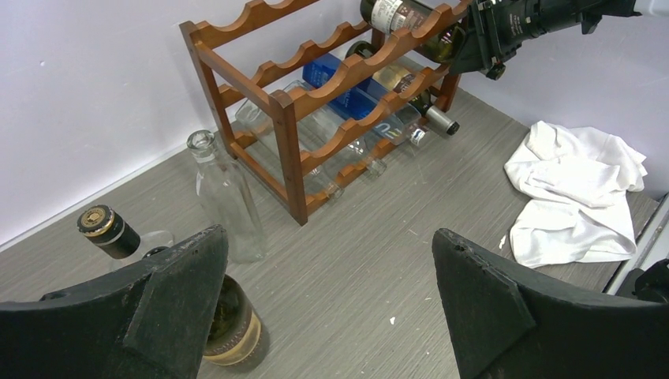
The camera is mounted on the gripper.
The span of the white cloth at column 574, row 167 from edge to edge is 21.3 cm.
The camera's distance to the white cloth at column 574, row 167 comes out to 62.8 cm.
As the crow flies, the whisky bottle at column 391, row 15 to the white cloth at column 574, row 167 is 43.8 cm.
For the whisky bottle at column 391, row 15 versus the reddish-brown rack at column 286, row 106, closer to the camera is the reddish-brown rack.
